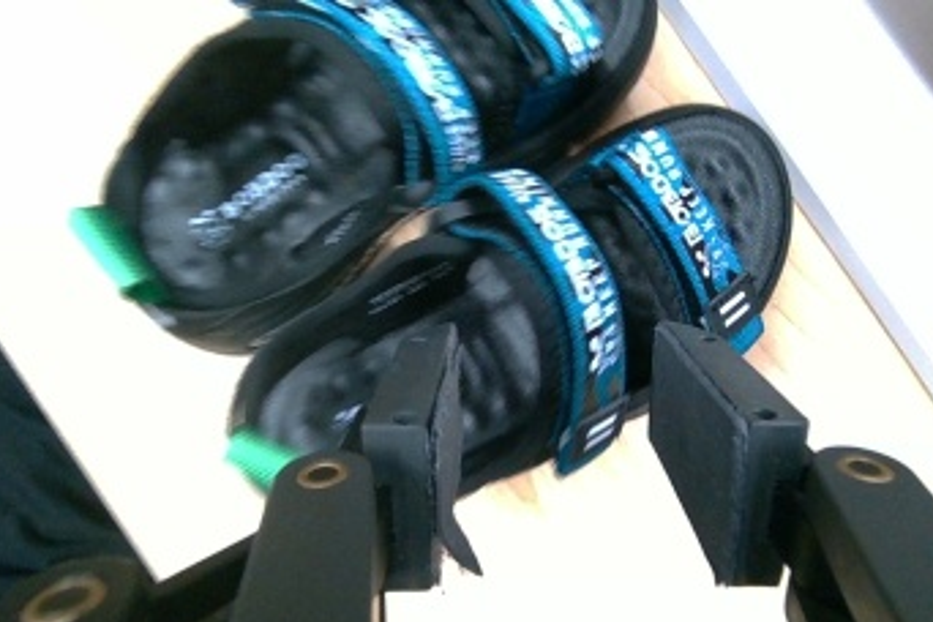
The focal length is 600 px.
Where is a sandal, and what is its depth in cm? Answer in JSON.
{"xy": [552, 265], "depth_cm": 12.2}
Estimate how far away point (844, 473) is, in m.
0.07
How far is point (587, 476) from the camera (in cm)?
20.9
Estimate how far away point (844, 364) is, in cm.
21.5
